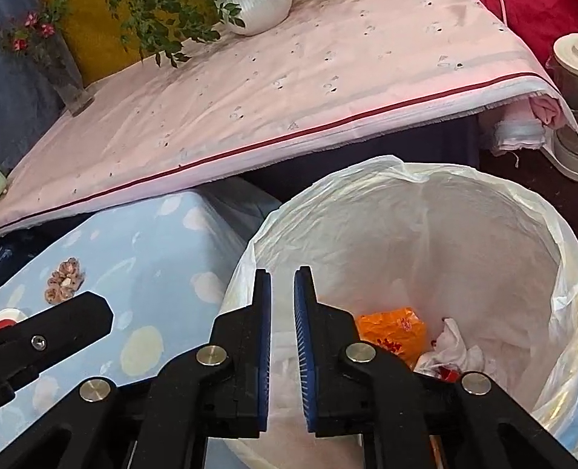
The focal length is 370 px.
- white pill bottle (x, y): no white pill bottle in view
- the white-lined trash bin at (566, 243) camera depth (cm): 18
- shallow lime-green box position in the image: can't see any shallow lime-green box
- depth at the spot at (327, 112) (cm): 35
